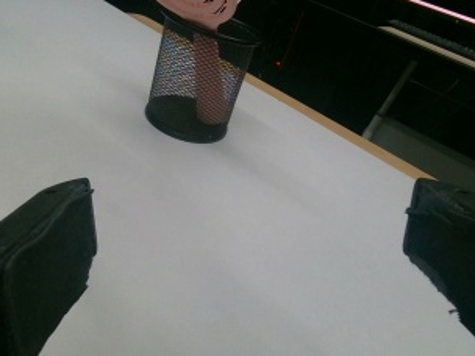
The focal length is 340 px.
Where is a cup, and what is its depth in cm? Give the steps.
Pixel: (203, 55)
Edges: (191, 141), (211, 32)
Size in pixels = sqrt((211 - 191)**2 + (141 - 32)**2) = 111 px
Real size ~ 9.6 cm
Distance from the camera = focal length * real size / size in pixels = 340 * 9.6 / 111 = 29.4 cm
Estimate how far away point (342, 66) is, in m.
1.614
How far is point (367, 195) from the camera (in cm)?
33.3
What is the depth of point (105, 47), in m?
0.432
